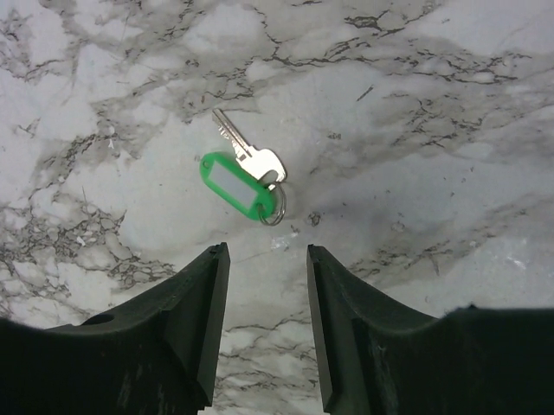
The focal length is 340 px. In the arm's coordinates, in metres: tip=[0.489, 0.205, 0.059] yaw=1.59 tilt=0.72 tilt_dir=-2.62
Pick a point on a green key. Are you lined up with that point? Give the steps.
Green key: at (222, 173)
Spot straight below the gripper: (296, 229)
Gap right in the image ≈ -0.040 m
Gap up in the image ≈ 0.030 m
Image right, in the arm's axes = (cos(yaw), sin(yaw)) = (cos(1.59), sin(1.59)) = (-0.019, 1.000)
Image up, in the arm's axes = (-sin(yaw), cos(yaw)) = (-1.000, -0.019)
Move = gap right · image right + gap up · image up = -0.040 · (-0.019, 1.000) + 0.030 · (-1.000, -0.019) = (-0.029, -0.041) m
Goal = tip + move = (0.489, 0.205) + (-0.029, -0.041) = (0.460, 0.164) m
Distance to move = √((-0.029)² + (-0.041)²) = 0.050 m
Lined up (within 0.02 m)? 0.050 ≥ 0.02, so no
